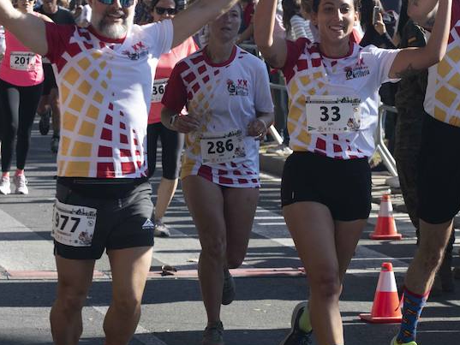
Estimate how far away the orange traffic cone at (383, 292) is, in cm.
900.0
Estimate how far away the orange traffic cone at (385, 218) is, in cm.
1264.8
